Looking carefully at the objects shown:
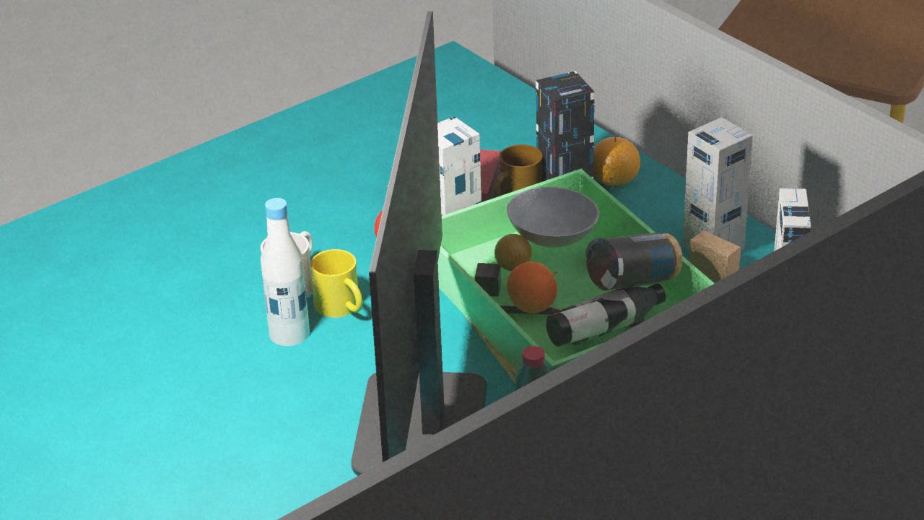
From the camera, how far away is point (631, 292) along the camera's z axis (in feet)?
8.702

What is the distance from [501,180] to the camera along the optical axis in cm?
289.9

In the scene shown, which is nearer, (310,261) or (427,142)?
(427,142)

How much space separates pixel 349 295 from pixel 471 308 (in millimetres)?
184

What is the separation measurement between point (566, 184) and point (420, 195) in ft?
1.778

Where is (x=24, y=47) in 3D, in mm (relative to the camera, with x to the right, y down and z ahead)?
(-1139, -553, 4743)

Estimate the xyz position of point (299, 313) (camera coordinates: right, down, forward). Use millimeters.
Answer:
(-237, 78, 2649)

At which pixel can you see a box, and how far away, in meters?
(565, 124), 2.861 meters

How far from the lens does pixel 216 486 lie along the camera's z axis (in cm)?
243.3

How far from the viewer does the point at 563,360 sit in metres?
2.509

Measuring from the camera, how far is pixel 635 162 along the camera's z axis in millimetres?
2957

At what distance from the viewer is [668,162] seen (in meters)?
3.203

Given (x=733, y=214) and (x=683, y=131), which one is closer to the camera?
(x=733, y=214)

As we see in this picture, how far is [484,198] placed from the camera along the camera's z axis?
2941 mm

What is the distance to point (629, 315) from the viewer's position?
2605 mm

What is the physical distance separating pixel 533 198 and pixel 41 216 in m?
0.809

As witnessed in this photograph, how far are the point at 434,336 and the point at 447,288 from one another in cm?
36.6

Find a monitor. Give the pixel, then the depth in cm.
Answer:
(411,293), 232.5 cm

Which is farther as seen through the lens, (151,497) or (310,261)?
(310,261)
